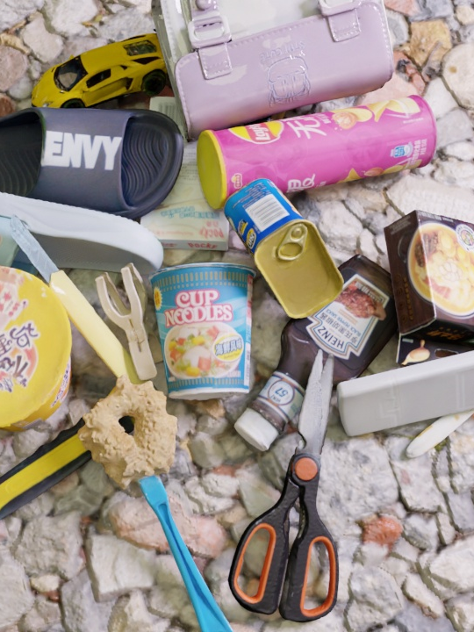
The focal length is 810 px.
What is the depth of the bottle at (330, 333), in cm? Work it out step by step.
Edges: (389, 274), (240, 434)
Actual span across the line of sight: about 19.6 cm
Apparent span = sqrt((389 - 240)^2 + (434 - 274)^2) = 219 px
Depth = focal length * actual span / apparent span = 810 * 19.6 / 219 = 72.5 cm
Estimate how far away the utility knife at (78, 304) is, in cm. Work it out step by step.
Edges: (17, 217), (133, 382)
Actual span across the line of sight: about 17.5 cm
Apparent span = sqrt((133 - 17)^2 + (382 - 217)^2) = 202 px
Depth = focal length * actual span / apparent span = 810 * 17.5 / 202 = 70.2 cm
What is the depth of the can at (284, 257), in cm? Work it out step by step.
Edges: (247, 185), (324, 307)
Actual span across the line of sight: about 12.6 cm
Apparent span = sqrt((324 - 247)^2 + (307 - 185)^2) = 144 px
Depth = focal length * actual span / apparent span = 810 * 12.6 / 144 = 70.9 cm
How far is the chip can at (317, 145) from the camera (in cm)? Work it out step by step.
Edges: (198, 173), (436, 132)
Actual span across the line of sight: about 22.3 cm
Apparent span = sqrt((436 - 198)^2 + (173 - 132)^2) = 242 px
Depth = focal length * actual span / apparent span = 810 * 22.3 / 242 = 74.6 cm
